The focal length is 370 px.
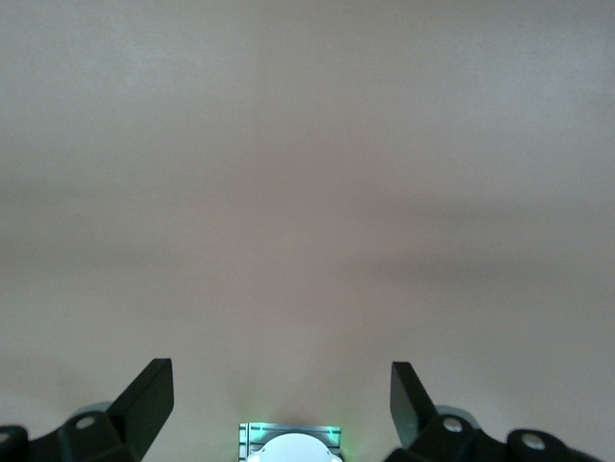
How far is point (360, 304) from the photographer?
24.46 inches

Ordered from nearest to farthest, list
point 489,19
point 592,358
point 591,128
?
point 489,19 → point 591,128 → point 592,358

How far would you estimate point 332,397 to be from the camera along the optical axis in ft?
2.212

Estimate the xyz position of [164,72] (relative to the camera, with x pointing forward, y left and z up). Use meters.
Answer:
(0.516, 0.203, 0.223)

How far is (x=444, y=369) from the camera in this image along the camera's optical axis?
65.9cm

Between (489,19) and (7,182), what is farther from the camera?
(7,182)

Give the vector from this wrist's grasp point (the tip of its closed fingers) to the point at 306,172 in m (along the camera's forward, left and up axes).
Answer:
(0.394, -0.005, 0.149)

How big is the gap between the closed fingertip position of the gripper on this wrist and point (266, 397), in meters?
0.567

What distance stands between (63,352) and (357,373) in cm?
51.7

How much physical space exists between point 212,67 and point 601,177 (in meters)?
0.603

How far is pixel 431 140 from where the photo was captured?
54.7 cm

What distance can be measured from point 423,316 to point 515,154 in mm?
293

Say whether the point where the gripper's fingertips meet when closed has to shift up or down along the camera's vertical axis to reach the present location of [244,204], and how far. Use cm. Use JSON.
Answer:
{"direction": "up", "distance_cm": 10.3}

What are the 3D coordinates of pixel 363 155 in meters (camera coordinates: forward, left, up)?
(0.552, -0.080, 0.114)

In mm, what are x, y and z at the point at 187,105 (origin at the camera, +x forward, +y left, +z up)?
(529, 174, 181)

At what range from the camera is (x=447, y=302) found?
622mm

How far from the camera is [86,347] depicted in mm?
641

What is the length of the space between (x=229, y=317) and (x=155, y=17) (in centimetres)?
45.6

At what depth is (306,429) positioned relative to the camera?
695 mm

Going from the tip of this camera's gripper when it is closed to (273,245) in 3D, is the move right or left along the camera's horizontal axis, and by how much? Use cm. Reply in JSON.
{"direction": "left", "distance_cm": 4.7}

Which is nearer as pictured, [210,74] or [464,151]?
[210,74]

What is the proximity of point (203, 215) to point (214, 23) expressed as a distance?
269 mm

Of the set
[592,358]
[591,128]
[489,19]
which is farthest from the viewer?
[592,358]

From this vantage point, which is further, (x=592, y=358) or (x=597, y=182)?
(x=592, y=358)

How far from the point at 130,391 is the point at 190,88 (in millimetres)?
488

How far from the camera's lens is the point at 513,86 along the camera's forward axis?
1.728 ft

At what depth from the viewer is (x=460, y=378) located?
66.5cm
